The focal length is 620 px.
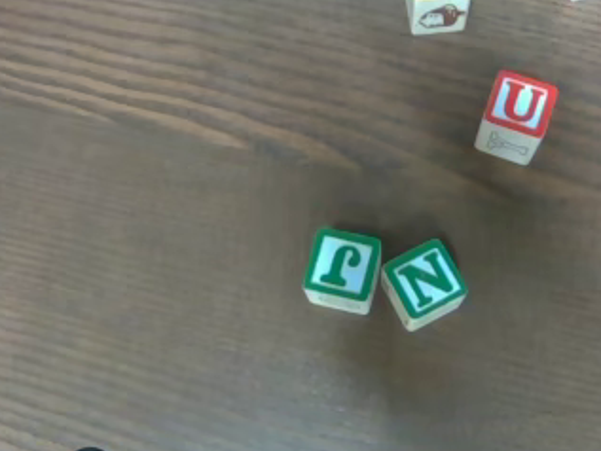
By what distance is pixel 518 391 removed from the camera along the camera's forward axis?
27.4cm

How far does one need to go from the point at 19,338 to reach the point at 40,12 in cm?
18.8

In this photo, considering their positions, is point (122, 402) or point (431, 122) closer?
point (122, 402)

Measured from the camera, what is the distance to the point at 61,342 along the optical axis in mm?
311

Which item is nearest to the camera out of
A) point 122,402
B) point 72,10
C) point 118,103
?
point 122,402

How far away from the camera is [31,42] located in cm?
37.2

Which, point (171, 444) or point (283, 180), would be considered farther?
point (283, 180)

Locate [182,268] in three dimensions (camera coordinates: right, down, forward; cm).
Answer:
(-5.7, 2.2, 31.6)

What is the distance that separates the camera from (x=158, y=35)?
1.193ft

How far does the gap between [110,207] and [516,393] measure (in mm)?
223

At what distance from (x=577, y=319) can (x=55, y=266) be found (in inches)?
10.22

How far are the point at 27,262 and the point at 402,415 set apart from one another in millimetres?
202

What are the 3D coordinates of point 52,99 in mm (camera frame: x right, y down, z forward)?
(-133, -68, 358)

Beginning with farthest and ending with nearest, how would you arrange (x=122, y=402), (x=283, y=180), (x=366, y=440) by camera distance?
(x=283, y=180), (x=122, y=402), (x=366, y=440)

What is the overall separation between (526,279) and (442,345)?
0.05 m

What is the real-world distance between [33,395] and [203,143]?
0.15 metres

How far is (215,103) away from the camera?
0.34 metres

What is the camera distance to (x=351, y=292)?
0.27 meters

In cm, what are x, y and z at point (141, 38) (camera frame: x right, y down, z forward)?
(-8.7, -10.4, 36.4)

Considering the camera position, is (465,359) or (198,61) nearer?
(465,359)

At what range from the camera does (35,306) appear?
0.32 m

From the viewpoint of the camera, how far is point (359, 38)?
13.69 inches

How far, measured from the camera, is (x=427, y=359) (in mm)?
285
